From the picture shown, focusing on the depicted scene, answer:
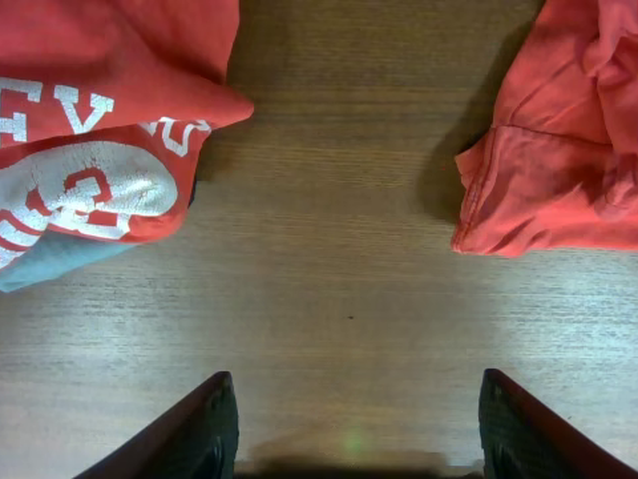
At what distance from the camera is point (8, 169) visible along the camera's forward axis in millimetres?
197

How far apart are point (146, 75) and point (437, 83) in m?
0.16

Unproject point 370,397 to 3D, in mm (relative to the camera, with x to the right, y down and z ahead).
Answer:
(43, 132, 358)

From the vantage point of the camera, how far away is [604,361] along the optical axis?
0.33 metres

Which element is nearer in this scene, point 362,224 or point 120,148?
point 120,148

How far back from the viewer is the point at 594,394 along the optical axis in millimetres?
342

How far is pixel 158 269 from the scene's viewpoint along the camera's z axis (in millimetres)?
322

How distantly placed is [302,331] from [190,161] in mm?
152

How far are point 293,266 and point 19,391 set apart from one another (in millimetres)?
261

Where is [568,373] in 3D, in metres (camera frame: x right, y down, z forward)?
(0.205, 0.110, 0.335)

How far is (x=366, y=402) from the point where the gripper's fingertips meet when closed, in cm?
28.7

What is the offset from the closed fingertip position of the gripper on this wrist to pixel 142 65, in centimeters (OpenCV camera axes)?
(-8.7, -11.2, 10.7)

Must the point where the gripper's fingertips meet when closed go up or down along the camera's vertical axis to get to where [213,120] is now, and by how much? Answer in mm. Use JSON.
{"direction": "up", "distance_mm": 96}

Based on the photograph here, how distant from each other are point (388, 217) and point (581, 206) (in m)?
0.12

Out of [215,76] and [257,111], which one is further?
[257,111]

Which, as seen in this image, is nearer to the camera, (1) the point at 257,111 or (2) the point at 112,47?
(2) the point at 112,47

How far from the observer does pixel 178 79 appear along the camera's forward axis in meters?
0.21

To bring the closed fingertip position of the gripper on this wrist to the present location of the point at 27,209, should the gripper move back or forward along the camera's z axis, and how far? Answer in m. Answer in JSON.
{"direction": "forward", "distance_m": 0.100}

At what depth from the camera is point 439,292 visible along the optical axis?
0.31 meters

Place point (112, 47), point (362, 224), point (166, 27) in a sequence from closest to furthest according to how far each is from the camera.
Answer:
point (112, 47) < point (166, 27) < point (362, 224)

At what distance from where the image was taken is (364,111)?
265 millimetres

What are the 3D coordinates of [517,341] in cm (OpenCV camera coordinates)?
(15.6, 8.0, 32.5)

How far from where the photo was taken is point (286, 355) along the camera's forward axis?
346 millimetres

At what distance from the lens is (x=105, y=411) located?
38.3 centimetres

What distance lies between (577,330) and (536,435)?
30.8 cm

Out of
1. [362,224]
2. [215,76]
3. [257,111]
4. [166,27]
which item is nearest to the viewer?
[166,27]

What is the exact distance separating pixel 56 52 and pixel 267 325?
0.709 ft
